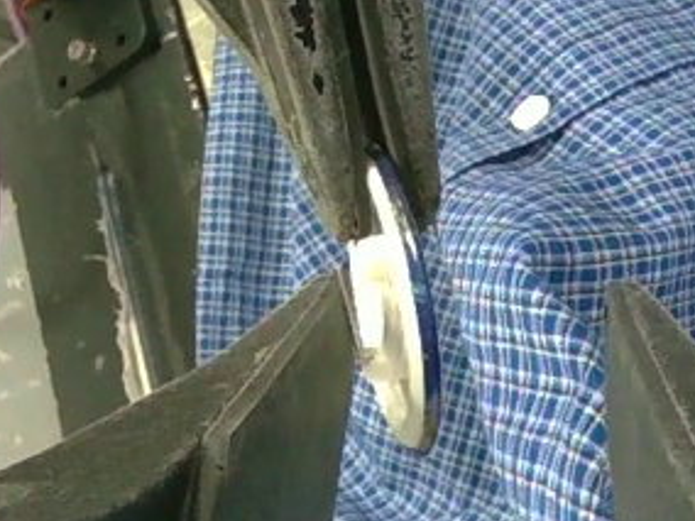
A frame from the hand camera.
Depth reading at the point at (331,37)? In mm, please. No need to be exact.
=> ~132 mm
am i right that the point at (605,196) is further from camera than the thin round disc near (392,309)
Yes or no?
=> yes
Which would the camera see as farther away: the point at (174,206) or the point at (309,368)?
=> the point at (174,206)
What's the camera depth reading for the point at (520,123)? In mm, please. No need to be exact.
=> ~320 mm
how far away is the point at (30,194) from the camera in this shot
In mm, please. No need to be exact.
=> ~543 mm
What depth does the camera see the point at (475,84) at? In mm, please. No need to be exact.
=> ~337 mm
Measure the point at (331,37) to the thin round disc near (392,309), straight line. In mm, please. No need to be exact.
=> ~35 mm
